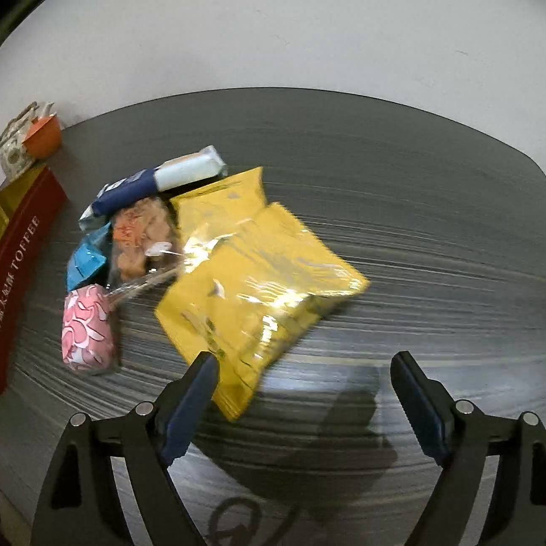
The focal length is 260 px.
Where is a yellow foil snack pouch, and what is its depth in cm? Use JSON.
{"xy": [272, 279], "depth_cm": 12.6}
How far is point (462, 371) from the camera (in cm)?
13.3
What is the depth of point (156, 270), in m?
0.137
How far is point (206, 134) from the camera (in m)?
0.239
